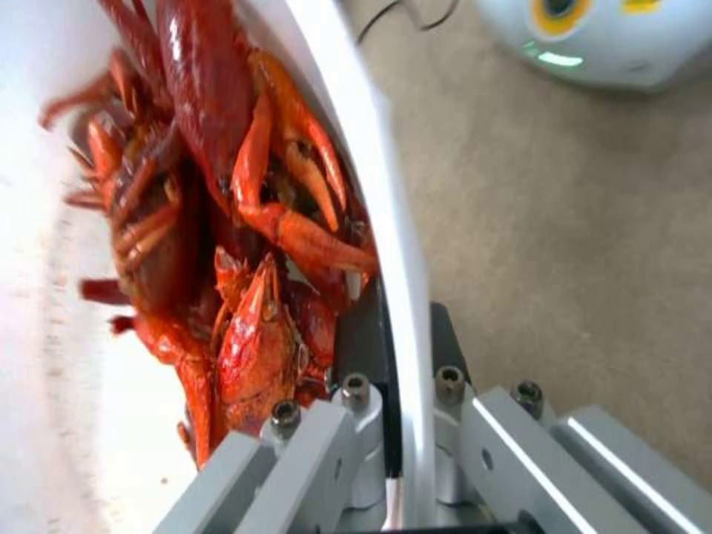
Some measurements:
Which one is more in the foreground, the surface at (631, 188) or the surface at (426, 147)? surface at (631, 188)
Give the depth of the surface at (406, 81) relative to the camera. Measure in centimeters. Just the number. 101
What is the distance between the surface at (406, 81) and the surface at (452, 39), measured point to point, in centimeters? Just the number. 15
Measure how far the surface at (418, 55) and the surface at (581, 182) are from each other. Measure in centimeters. Just the number. 48
